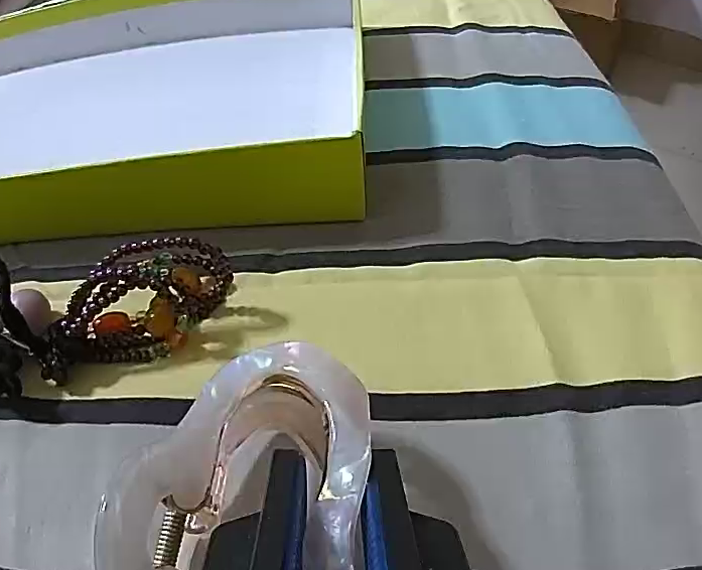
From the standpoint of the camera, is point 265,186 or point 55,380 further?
point 265,186

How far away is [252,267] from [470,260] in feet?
0.215

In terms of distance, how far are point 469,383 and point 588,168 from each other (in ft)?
0.334

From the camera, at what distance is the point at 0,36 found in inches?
11.08

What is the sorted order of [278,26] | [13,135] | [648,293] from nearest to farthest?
1. [648,293]
2. [13,135]
3. [278,26]

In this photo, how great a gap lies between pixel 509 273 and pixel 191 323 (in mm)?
93

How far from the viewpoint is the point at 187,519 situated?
108mm

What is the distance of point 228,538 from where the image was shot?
9.0cm

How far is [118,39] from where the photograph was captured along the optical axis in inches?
11.38

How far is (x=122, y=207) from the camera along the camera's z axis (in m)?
0.189

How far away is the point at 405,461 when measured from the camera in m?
0.142

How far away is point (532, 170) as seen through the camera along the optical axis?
208 millimetres

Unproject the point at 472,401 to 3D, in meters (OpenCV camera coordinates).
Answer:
(0.031, 0.029, 0.151)

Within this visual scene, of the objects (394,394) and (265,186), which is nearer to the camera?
(394,394)

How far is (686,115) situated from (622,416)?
3.865ft

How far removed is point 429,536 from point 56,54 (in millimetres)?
310

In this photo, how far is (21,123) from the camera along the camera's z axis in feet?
0.835

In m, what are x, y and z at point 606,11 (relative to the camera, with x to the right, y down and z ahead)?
(0.459, -0.492, 0.967)

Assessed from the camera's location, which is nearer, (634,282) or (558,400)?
(558,400)

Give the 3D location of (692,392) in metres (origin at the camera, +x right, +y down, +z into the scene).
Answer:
(0.092, 0.028, 0.147)

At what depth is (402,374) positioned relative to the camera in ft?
0.519

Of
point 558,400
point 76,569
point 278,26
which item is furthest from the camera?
point 278,26

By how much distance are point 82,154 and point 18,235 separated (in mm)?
50
